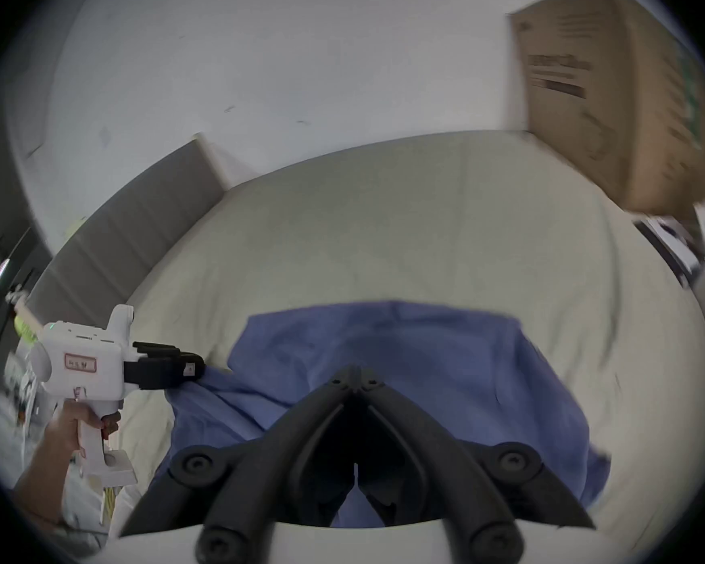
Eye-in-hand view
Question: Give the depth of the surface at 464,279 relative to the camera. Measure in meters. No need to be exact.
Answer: 0.25 meters

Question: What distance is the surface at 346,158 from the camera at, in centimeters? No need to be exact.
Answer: 73 centimeters

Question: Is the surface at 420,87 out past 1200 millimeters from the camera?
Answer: No

